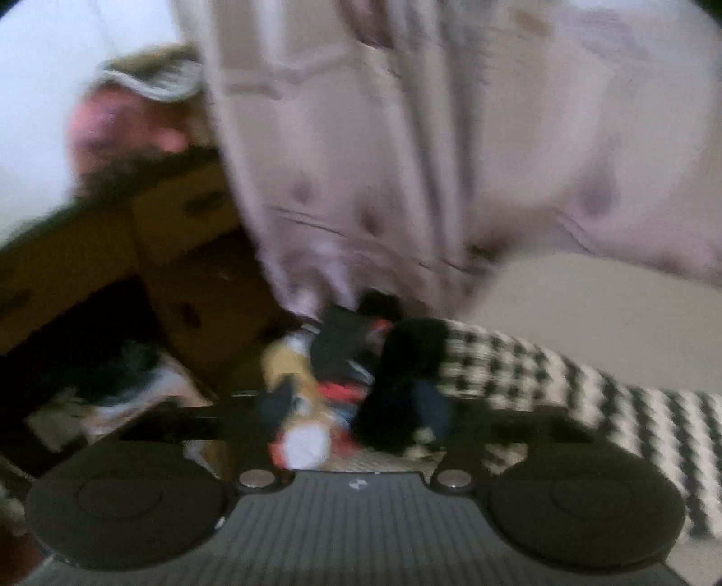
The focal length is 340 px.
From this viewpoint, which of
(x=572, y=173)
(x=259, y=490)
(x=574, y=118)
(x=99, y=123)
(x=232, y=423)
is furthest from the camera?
(x=99, y=123)

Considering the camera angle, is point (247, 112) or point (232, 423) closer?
point (232, 423)

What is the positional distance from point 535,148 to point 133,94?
0.683 metres

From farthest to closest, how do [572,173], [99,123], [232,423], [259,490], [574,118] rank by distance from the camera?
[99,123]
[572,173]
[574,118]
[232,423]
[259,490]

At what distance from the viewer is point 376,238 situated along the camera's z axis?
1.972 ft

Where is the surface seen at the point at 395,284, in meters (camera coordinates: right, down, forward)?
(0.077, -0.038, 0.631)

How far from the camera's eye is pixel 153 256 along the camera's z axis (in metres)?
0.505

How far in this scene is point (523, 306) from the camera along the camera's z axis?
329 mm

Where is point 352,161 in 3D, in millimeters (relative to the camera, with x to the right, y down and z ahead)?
(-4, -230, 509)

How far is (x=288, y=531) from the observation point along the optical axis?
4.7cm

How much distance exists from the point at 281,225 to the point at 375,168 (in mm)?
251

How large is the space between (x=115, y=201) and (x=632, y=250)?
2.566 feet

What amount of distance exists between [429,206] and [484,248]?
102 millimetres

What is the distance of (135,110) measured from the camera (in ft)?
1.503

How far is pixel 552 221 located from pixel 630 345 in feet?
0.747

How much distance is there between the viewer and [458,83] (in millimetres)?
319

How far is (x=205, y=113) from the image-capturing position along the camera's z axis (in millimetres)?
520

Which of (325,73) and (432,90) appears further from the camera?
(325,73)

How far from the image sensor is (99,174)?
1.442ft

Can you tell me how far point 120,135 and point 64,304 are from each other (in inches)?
12.76

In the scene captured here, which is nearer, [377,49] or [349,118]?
[377,49]

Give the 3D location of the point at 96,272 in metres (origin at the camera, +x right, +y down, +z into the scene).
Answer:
(-0.435, -0.055, 0.446)

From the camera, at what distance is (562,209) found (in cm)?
38.9
